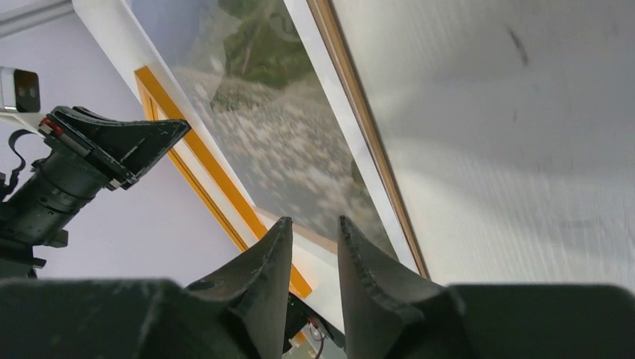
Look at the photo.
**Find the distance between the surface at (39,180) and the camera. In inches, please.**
roughly 12.5 inches

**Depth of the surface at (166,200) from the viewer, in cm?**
roughly 77.6 centimetres

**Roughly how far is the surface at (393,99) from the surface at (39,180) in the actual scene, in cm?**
roughly 35.7 centimetres

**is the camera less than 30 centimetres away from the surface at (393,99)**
yes

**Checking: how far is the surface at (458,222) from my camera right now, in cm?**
roughly 16.1 centimetres

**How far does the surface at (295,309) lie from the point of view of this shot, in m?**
roughly 0.698 metres

